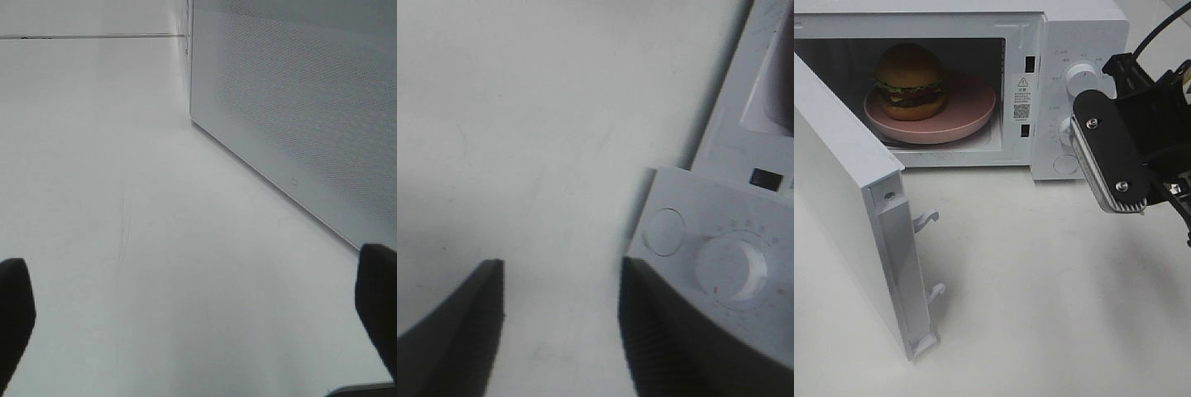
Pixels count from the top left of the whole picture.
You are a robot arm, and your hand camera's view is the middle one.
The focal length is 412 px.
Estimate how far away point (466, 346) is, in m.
0.078
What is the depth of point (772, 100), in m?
0.323
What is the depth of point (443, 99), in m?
0.248
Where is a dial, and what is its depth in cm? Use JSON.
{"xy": [732, 268], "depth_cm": 24.2}
